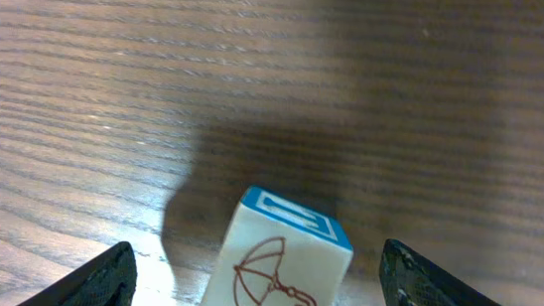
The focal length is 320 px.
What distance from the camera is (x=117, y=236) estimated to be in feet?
0.36

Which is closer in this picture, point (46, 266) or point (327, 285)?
point (327, 285)

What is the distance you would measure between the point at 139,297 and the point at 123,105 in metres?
0.07

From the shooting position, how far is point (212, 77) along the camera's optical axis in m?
0.11

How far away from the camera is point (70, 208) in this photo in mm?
111

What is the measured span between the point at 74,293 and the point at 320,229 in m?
0.06

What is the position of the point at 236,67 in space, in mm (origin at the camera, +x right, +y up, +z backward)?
(-12, 29, -107)

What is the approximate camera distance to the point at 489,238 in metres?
0.10

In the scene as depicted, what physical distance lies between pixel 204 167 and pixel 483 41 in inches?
3.77

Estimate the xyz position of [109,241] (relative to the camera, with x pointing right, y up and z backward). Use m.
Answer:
(-0.058, -0.032, -0.111)

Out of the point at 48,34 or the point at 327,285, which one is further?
the point at 48,34

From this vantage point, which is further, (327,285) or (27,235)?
(27,235)

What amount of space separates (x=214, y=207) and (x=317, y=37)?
6.5 centimetres

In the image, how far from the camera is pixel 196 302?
11.0 cm

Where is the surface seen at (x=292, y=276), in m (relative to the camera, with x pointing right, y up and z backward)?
(0.005, -0.030, -0.079)

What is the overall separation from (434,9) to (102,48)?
0.11 m

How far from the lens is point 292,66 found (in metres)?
0.10

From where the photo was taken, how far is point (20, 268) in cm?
11.4

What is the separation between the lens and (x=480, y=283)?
10.5 cm

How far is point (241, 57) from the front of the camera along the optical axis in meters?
0.10

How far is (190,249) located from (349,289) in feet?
0.18
